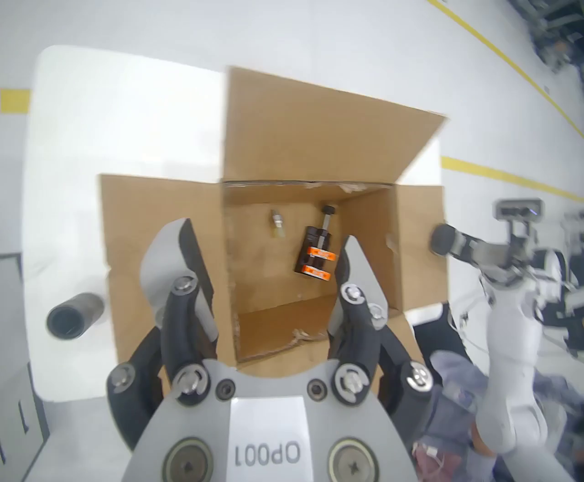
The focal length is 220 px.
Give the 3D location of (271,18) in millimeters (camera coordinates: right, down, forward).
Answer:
(-32, -1197, 1122)

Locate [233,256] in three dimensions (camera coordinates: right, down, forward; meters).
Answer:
(-0.085, 0.037, 0.429)

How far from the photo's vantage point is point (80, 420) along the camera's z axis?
2.634 ft

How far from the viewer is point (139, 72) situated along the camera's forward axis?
0.36 m

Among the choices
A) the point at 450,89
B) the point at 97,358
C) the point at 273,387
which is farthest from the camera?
the point at 450,89

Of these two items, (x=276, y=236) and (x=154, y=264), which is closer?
(x=154, y=264)

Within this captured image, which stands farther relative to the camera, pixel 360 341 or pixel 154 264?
pixel 154 264

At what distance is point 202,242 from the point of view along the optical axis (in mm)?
247

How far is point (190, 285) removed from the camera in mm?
91

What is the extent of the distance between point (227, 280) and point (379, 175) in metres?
0.28

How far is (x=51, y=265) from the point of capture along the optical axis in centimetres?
32.0

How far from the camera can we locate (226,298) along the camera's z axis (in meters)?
0.27

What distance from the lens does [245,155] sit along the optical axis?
24.6cm

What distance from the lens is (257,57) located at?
3.602 feet

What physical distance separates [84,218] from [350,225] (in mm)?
499

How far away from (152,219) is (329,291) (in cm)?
41.5

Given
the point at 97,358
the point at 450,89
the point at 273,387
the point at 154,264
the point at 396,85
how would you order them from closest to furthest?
the point at 273,387 → the point at 154,264 → the point at 97,358 → the point at 396,85 → the point at 450,89

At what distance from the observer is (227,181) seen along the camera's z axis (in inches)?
10.52

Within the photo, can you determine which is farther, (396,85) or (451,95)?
(451,95)

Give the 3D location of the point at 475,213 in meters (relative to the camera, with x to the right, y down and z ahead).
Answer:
(1.815, -0.221, 1.906)

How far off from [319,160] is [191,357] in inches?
10.60

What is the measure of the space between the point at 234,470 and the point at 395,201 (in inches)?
16.48

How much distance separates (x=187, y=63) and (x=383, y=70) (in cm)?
128.9
